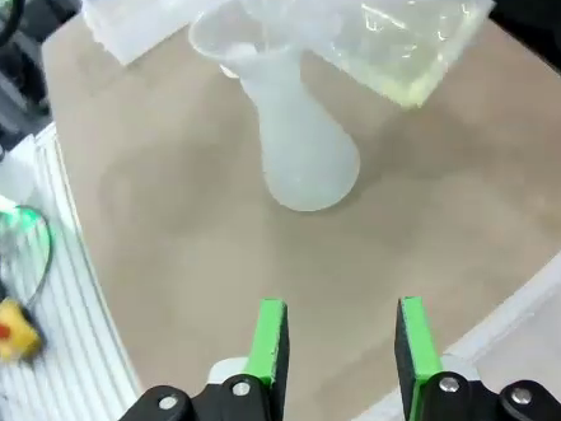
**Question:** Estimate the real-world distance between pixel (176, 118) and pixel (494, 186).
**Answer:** Around 40.8 cm

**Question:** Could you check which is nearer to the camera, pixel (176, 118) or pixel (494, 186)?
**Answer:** Pixel (494, 186)

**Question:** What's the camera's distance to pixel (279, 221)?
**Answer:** Around 49.0 cm

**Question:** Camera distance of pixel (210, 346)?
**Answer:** Around 45.1 cm

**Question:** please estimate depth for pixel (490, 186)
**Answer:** Around 43.8 cm

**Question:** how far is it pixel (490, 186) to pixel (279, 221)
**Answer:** Around 22.5 cm

